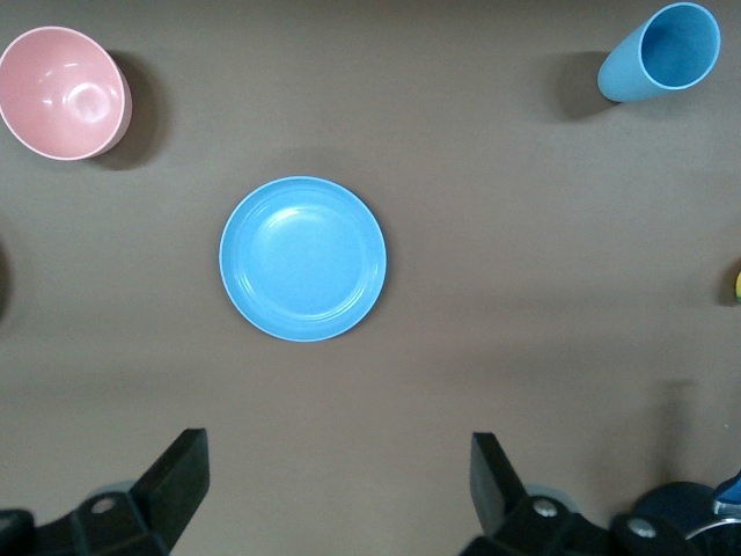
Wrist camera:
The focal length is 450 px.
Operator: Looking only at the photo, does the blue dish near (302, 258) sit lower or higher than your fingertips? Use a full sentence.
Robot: In the photo, the blue dish near (302, 258) appears higher than the fingertips.
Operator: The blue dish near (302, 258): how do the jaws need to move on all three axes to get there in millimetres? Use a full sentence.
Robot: From the current fingertip position, the blue dish is reached by moving 72 mm to the left, 40 mm up and 395 mm forward.
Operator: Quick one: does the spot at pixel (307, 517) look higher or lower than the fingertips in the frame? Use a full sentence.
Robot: In the frame, the spot at pixel (307, 517) appears lower than the fingertips.
